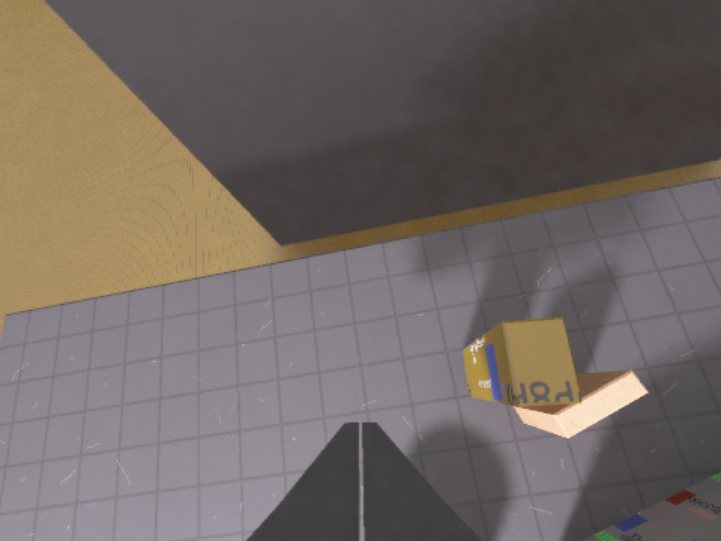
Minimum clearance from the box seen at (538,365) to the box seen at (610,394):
0.7 cm
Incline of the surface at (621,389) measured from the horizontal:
1°
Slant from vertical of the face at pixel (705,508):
0°
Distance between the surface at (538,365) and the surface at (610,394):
5.4 cm
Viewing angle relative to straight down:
20°
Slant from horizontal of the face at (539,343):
0°
